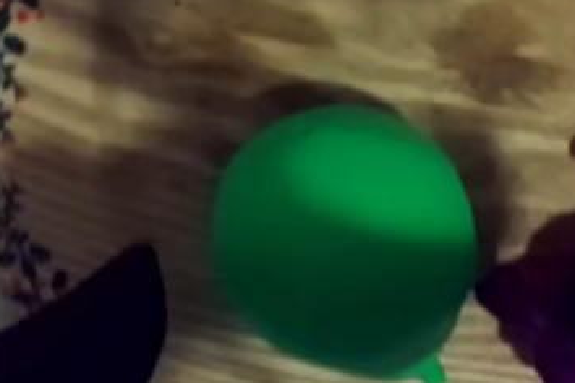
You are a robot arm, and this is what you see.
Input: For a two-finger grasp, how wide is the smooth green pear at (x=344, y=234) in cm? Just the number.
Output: 6.4
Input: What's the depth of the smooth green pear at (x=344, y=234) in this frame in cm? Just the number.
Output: 13.3
